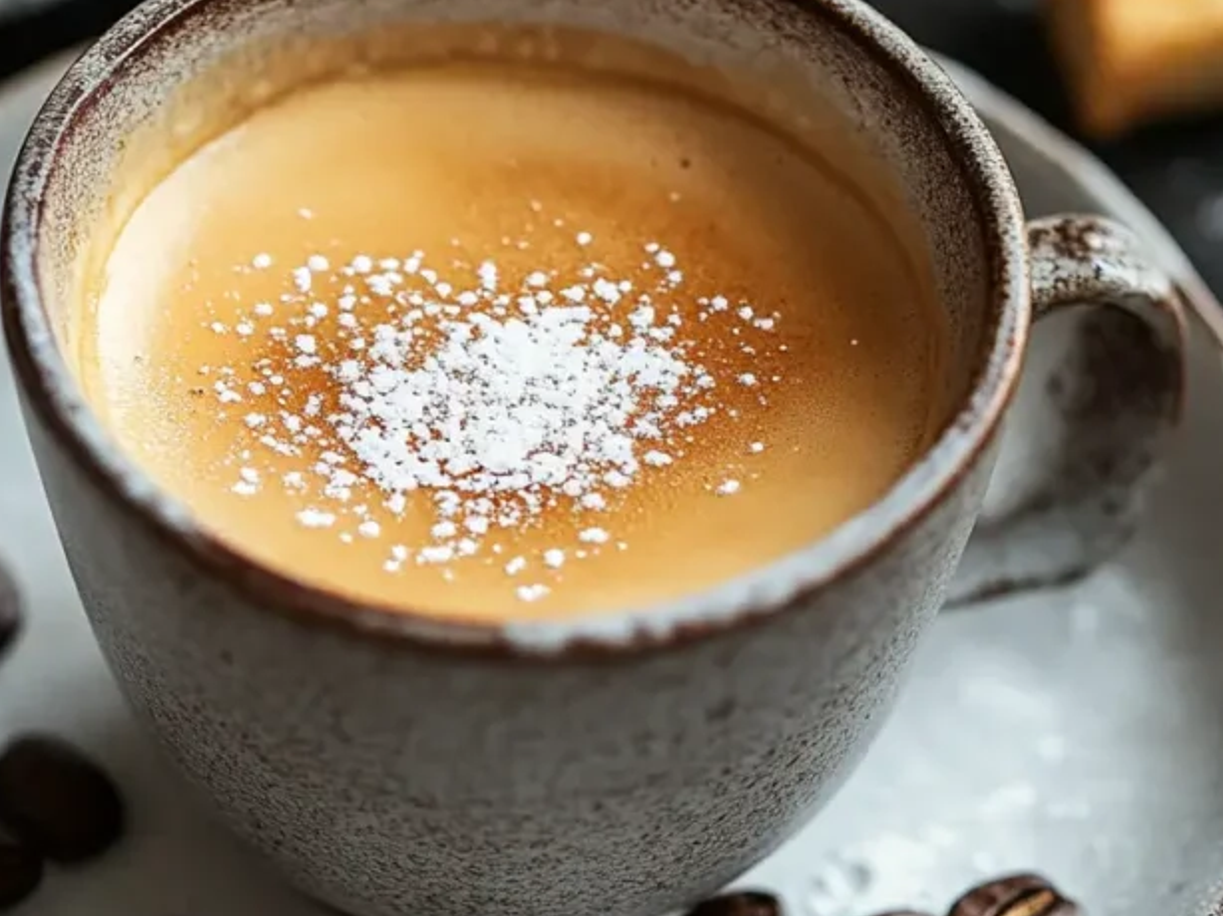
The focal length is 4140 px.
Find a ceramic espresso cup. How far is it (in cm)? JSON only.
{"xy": [606, 697], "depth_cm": 27.6}
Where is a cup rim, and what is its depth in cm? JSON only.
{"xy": [520, 636], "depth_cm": 27.2}
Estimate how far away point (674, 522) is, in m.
0.30
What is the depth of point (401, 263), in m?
0.31
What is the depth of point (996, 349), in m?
0.29
